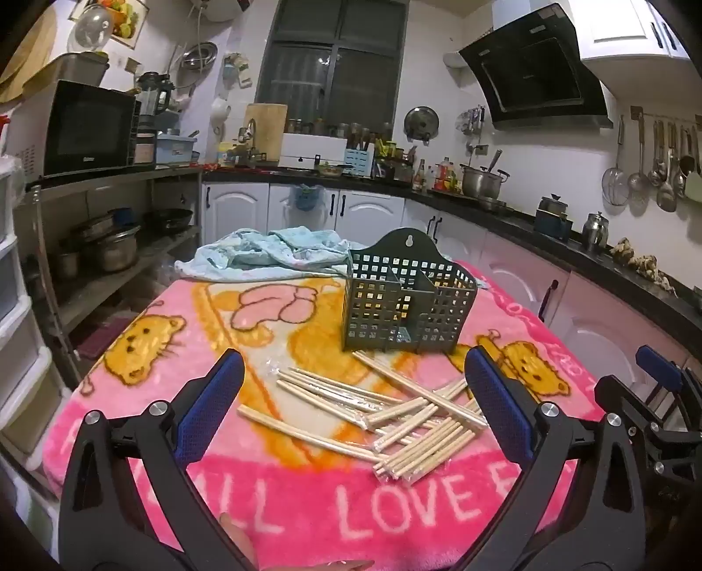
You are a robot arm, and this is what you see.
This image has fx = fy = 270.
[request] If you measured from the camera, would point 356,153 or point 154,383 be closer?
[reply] When point 356,153 and point 154,383 are compared by distance to the camera, the closer is point 154,383.
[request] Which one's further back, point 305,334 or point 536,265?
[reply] Given point 305,334 and point 536,265, the farther one from the lens is point 536,265.
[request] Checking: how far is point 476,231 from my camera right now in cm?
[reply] The z-distance from the camera to point 476,231 is 91.5 cm.
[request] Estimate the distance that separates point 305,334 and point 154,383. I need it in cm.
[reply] The vector from point 305,334 to point 154,383 has a length of 22.3 cm.
